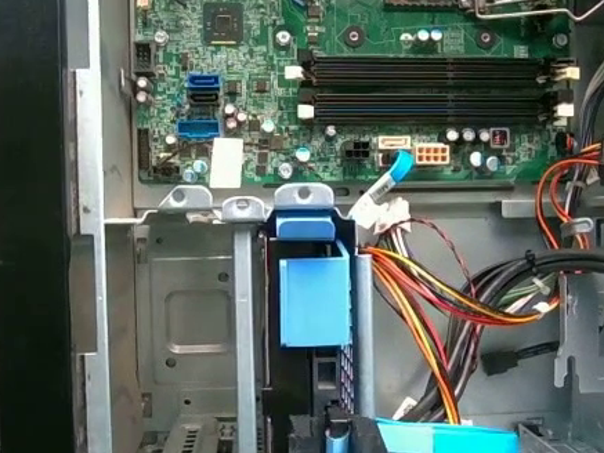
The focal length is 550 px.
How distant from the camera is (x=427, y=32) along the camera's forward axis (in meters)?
0.306

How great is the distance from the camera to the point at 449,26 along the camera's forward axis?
12.11 inches

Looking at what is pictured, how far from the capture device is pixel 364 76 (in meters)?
0.298

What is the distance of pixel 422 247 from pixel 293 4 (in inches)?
6.09

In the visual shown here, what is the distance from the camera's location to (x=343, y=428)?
5.70 inches

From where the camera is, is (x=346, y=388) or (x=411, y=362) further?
(x=411, y=362)

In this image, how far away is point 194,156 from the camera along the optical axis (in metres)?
0.295

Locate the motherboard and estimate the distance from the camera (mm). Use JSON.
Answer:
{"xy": [264, 20], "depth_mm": 299}

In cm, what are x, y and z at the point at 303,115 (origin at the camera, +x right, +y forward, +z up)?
(0.1, 28.0, 5.7)

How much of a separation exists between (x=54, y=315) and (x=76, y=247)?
1.9 cm

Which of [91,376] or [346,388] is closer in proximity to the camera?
[91,376]

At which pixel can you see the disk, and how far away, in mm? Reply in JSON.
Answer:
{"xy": [317, 294], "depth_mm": 161}

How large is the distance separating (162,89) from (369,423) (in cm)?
21.7

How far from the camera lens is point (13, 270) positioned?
0.451ft

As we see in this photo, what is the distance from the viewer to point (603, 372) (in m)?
0.272

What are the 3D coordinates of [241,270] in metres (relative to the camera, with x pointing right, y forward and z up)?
(-0.018, 0.162, -0.013)

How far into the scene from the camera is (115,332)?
0.830ft

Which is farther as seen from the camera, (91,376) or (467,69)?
(467,69)

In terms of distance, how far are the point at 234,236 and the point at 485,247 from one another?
20.6cm
